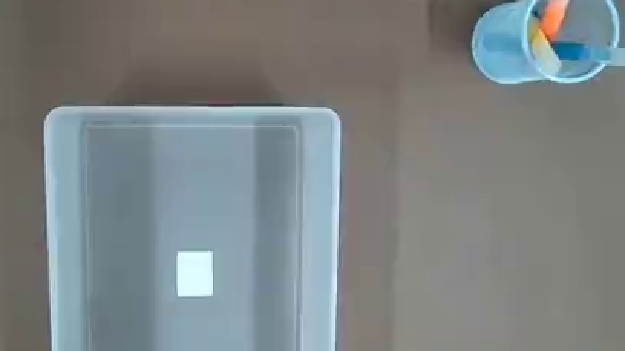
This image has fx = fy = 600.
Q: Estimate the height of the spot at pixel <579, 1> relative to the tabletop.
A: 5.7 centimeters
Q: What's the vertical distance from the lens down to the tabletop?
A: 58.6 centimeters
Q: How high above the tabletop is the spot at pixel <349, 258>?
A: 0.0 centimeters
